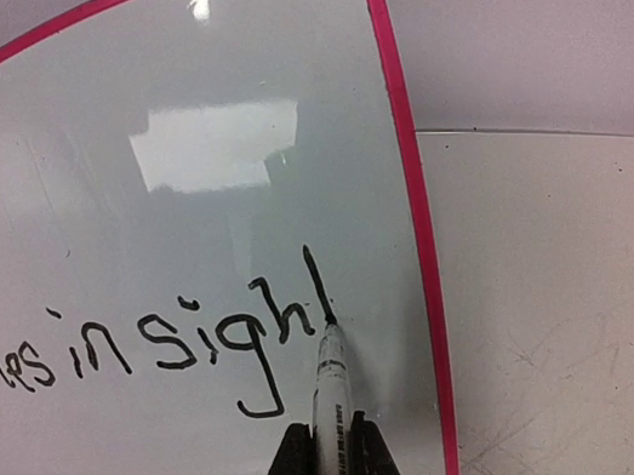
> From where this photo was taken, how far away is the white marker at (331, 412)? Report lengths in cm.
roughly 9.7 cm
> What's the depth of the point at (93, 253) in this frame? Report lengths in cm.
roughly 14.1 cm
> Work out how far the point at (327, 24) is from the camera's viewpoint. Report lengths in cm.
roughly 11.7 cm
> How far does the camera sit from the point at (455, 439)? Report lengths in cm.
roughly 15.6 cm
> Could you estimate how far the point at (363, 81) is from the camera? Report lengths in cm.
roughly 12.2 cm
> Estimate the true distance between the point at (597, 297) and the white marker at (331, 412). Report lengths in cm.
roughly 28.8 cm
> Who is nearer to the camera, the point at (268, 427) or the point at (597, 297)?
the point at (268, 427)
